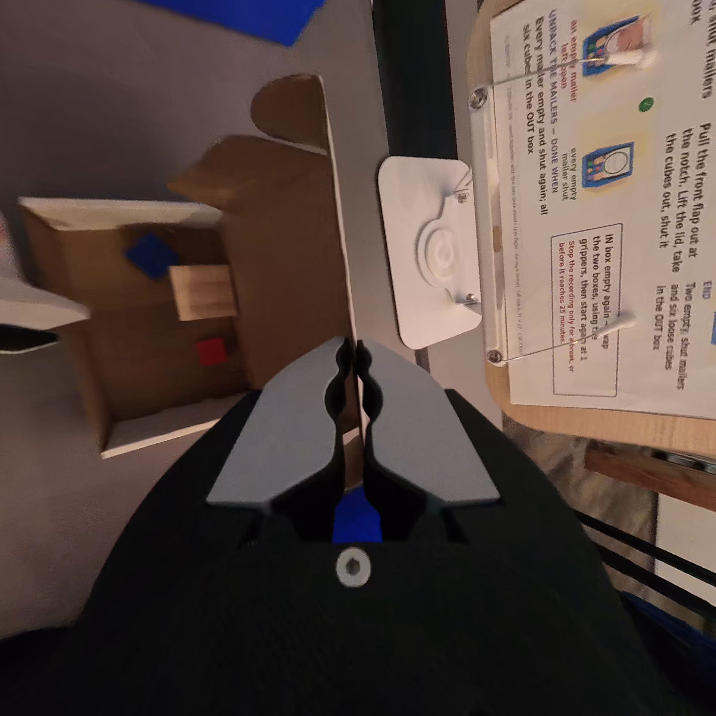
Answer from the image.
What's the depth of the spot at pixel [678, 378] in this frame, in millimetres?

The spot at pixel [678, 378] sits about 208 mm away.

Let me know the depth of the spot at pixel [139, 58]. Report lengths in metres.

About 0.218 m.

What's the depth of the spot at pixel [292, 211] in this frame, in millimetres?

That's 161 mm.

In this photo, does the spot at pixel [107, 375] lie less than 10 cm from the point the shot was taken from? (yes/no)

no

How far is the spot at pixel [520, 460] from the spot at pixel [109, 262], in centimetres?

It comes to 28.0 cm.

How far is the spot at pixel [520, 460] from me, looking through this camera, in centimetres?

Maybe 7.3 cm.

